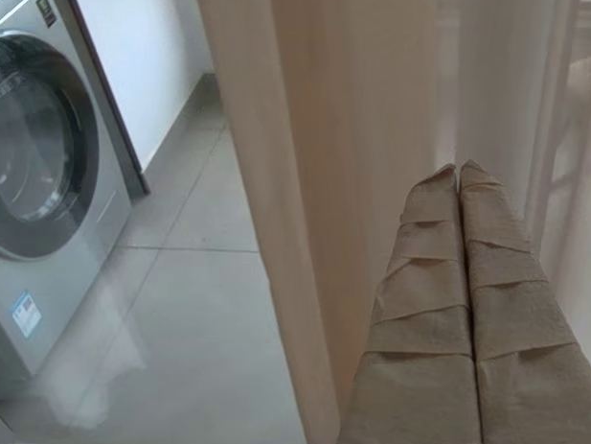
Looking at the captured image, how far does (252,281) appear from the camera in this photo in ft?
5.118

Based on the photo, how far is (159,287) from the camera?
5.277 feet

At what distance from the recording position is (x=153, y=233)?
169.9 cm

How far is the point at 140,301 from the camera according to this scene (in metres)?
1.587

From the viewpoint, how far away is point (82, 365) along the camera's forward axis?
149.9 cm

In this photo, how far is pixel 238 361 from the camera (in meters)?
1.425

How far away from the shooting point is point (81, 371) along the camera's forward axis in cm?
148.8

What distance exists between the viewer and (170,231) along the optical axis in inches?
66.30

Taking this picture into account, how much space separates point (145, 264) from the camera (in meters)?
1.665
